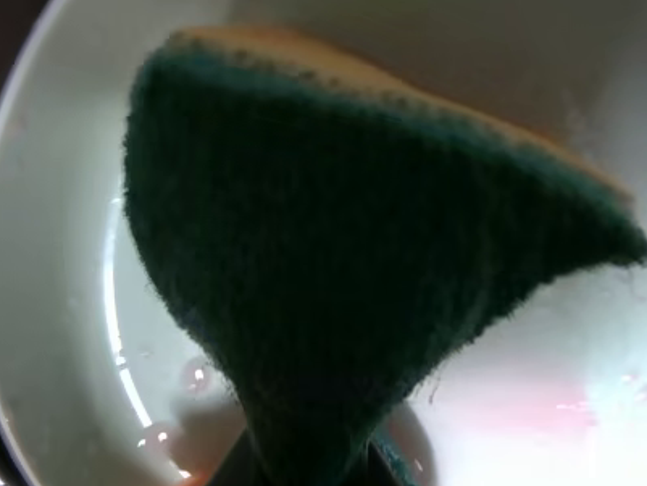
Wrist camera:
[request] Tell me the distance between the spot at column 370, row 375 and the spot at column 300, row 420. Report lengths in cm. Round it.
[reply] 1 cm
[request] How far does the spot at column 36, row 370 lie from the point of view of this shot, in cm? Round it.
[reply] 10 cm
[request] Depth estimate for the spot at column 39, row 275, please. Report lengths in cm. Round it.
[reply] 10 cm
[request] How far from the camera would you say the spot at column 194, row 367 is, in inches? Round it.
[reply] 4 in
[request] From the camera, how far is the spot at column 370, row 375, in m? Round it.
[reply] 0.06 m
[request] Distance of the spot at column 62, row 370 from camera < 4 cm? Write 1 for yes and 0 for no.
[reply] 0
